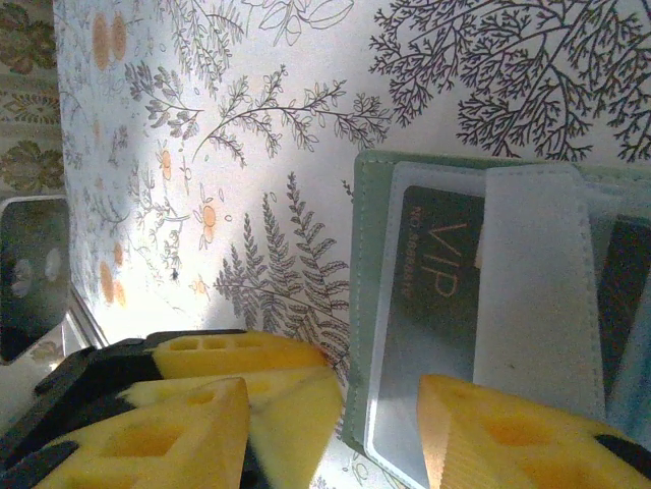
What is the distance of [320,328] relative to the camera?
155 millimetres

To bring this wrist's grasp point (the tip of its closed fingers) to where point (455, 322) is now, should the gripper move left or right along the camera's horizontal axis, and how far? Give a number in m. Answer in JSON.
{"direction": "right", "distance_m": 0.031}

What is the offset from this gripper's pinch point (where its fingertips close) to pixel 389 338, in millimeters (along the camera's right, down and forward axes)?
(17, -8, 25)

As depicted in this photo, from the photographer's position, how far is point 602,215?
0.243 ft

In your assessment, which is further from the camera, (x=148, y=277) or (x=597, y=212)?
(x=148, y=277)

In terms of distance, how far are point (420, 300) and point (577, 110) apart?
0.06m

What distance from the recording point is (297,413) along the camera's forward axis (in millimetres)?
115

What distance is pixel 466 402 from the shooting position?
75 millimetres

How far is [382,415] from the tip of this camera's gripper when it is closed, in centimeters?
3.8

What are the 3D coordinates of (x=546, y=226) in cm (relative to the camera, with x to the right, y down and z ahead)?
(4.3, -0.3, 7.8)

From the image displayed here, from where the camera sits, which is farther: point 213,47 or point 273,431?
point 213,47

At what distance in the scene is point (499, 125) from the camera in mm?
96

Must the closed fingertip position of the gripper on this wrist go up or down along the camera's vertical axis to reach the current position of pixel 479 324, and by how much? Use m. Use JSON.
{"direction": "up", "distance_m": 0.018}

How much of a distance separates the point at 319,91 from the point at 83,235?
374 mm

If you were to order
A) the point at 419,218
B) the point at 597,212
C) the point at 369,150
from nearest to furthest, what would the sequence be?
1. the point at 597,212
2. the point at 419,218
3. the point at 369,150

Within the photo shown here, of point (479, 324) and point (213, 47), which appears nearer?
point (479, 324)

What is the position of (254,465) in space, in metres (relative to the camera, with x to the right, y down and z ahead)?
(-0.019, 0.058, 0.103)

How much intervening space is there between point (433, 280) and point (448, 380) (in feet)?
0.09

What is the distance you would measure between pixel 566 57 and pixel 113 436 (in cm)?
11.4

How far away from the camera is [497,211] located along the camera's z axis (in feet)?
0.27

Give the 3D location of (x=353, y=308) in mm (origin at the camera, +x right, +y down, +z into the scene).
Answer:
(9, 23, 140)

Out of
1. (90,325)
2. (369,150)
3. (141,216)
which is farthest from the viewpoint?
(90,325)

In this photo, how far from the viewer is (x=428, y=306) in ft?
0.35

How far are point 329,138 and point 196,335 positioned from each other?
9.4 cm

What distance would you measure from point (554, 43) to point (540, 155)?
0.02 metres

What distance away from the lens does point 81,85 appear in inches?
13.57

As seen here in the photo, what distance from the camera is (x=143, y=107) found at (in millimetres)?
251
